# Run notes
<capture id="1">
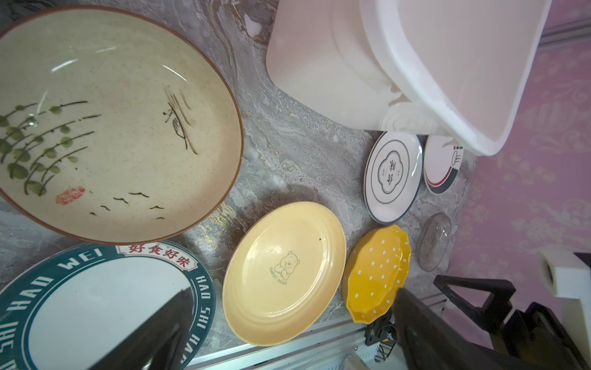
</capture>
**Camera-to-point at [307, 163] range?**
30.9 centimetres

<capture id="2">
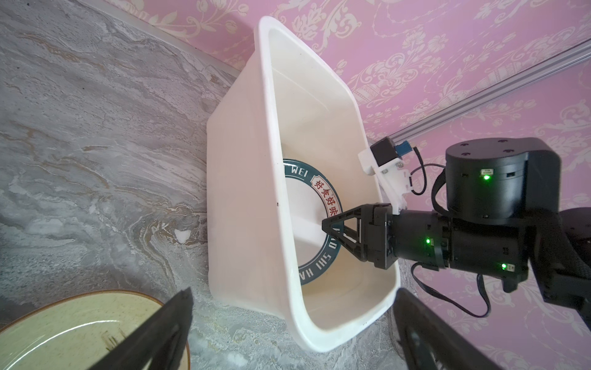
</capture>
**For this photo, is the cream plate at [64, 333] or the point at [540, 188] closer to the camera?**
the point at [540, 188]

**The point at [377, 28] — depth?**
43.0 centimetres

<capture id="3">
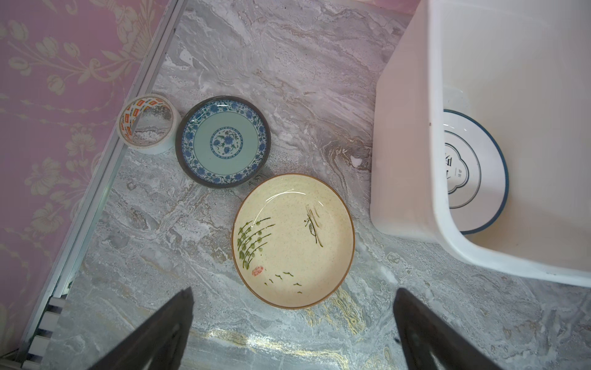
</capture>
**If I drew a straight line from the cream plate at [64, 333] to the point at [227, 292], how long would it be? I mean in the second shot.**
14.9 centimetres

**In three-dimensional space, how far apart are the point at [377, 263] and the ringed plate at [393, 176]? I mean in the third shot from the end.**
17.3 centimetres

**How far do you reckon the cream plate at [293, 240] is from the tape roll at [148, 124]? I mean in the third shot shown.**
30.4 centimetres

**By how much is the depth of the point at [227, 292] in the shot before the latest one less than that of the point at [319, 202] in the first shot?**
9.3 centimetres

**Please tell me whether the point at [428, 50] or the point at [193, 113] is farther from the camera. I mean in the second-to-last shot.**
the point at [428, 50]

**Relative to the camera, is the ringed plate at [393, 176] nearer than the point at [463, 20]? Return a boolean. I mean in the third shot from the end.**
false

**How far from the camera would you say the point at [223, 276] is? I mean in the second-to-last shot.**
25.1 centimetres

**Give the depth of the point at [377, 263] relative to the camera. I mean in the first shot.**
43.3 centimetres

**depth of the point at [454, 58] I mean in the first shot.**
26.0 centimetres

